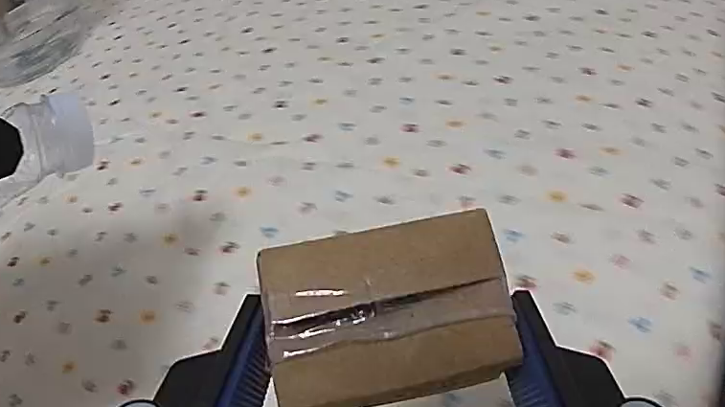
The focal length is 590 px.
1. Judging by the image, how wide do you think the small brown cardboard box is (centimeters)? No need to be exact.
5 centimeters.
